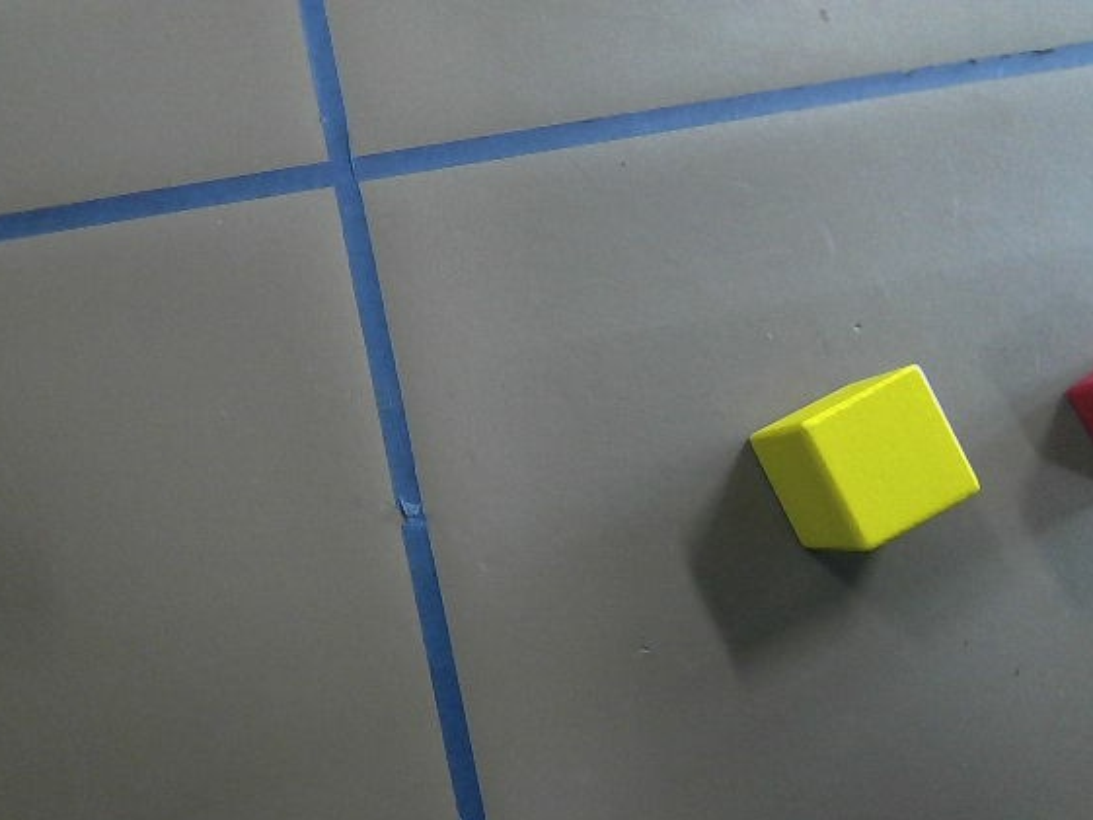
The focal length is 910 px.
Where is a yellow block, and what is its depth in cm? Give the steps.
Pixel: (860, 466)
Edges: (784, 505), (947, 422)
Size in pixels = sqrt((947 - 784)^2 + (505 - 422)^2) = 183 px
True size: about 6.3 cm
Depth = focal length * true size / size in pixels = 910 * 6.3 / 183 = 31.3 cm
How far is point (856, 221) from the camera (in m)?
0.367
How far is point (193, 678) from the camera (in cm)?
33.2
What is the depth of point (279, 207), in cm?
34.7
